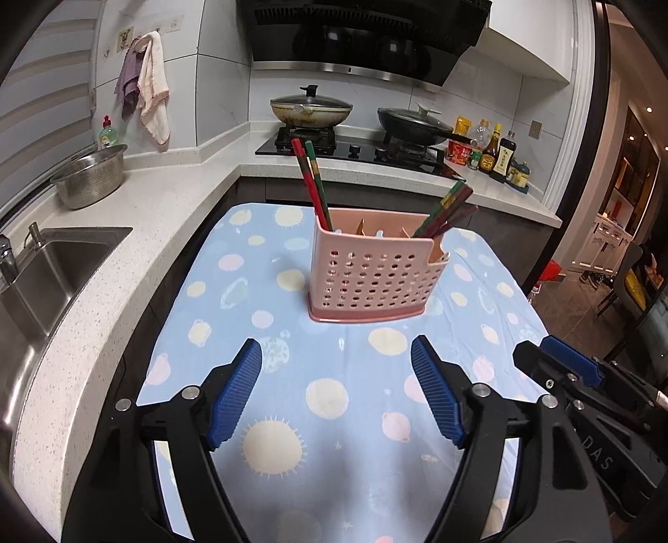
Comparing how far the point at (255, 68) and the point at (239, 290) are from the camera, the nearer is the point at (239, 290).
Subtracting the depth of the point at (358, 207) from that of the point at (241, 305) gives -0.446 m.
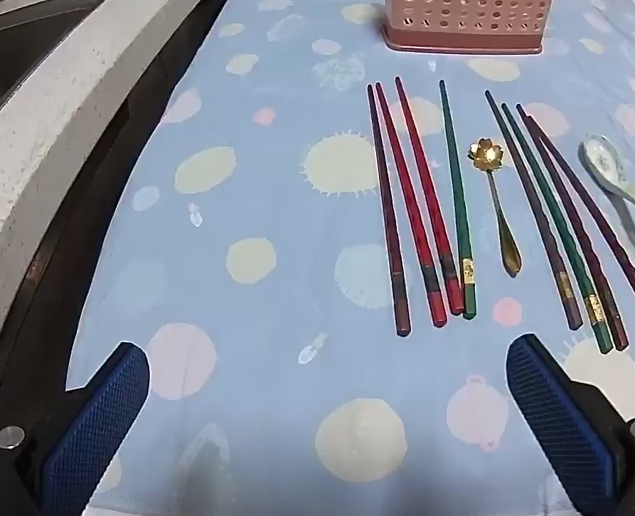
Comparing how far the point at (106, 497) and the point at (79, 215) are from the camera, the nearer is the point at (106, 497).
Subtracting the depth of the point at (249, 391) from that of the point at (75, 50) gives 0.123 m.
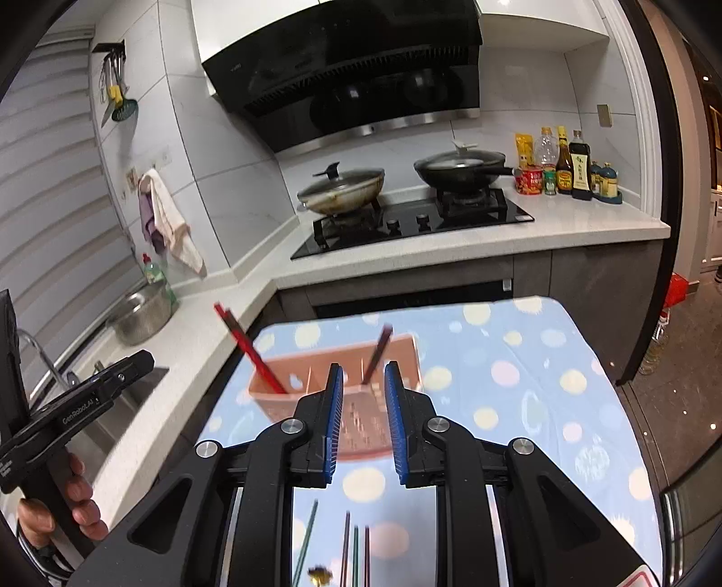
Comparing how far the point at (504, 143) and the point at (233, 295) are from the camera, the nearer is the point at (233, 295).
